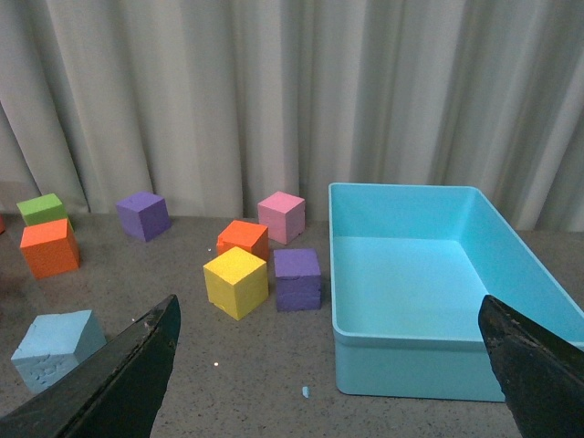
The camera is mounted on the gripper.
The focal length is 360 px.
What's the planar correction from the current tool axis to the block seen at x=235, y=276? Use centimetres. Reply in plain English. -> The alignment correction needed for the block seen at x=235, y=276 in the gripper's own frame is 8 centimetres left and 21 centimetres down.
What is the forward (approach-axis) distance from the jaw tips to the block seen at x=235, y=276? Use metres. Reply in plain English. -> The block seen at x=235, y=276 lies ahead of the gripper tips, along the gripper axis, by 0.28 metres.
